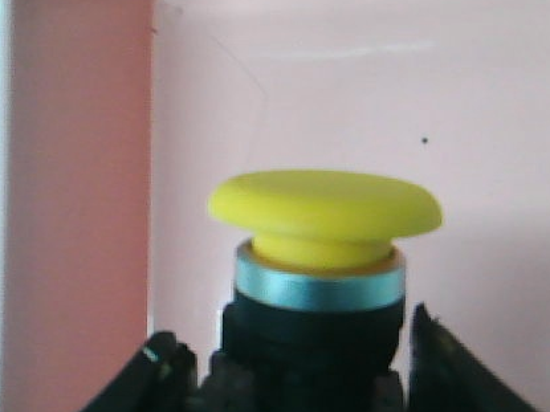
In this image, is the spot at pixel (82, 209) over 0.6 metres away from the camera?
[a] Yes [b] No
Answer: [b]
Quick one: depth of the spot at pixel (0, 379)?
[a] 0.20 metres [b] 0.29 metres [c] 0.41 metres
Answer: [a]
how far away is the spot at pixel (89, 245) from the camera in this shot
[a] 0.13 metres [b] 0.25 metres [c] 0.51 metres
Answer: [b]
